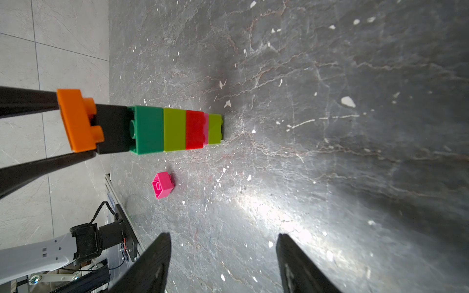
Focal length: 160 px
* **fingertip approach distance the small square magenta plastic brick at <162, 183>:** 15.5 centimetres
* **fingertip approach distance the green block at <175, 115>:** 6.8 centimetres
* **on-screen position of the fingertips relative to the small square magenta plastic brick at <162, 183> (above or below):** below
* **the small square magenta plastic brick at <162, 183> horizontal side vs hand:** left
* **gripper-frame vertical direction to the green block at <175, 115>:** up
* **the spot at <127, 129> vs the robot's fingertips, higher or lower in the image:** higher
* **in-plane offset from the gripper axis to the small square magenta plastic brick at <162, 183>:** left: 10.9 centimetres, down: 8.4 centimetres
